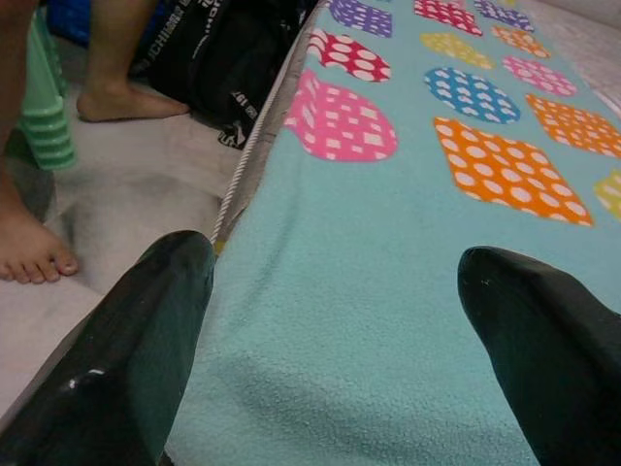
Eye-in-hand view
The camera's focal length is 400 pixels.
Query: How far is the spot at (x=180, y=293) from me, looking through this camera (meters)? Number only.
Result: 0.077
Query: How far into the scene is the spot at (x=372, y=178), counting from the camera (meters)? Number only.
Result: 0.311
Query: How far do you reckon the spot at (x=180, y=293) is from the spot at (x=370, y=336) (meters)? Number only.
Result: 0.149
Query: Between the spot at (x=372, y=178) and the spot at (x=530, y=201), how far is it (meters)? Number only.
Result: 0.152
Query: Please tell me the depth of the spot at (x=345, y=164) as seen from the camera. Give it in meters. Number only.
Result: 0.315
Query: For this image, determine the depth of the spot at (x=530, y=201). Give it in meters. Number only.
Result: 0.351
Query: Which lies at the greater depth: the spot at (x=532, y=391) or the spot at (x=319, y=267)?
Result: spot at (x=319, y=267)
Query: I want to know how far the spot at (x=370, y=336) is from the camera. Give it in meters. Number only.
Result: 0.208
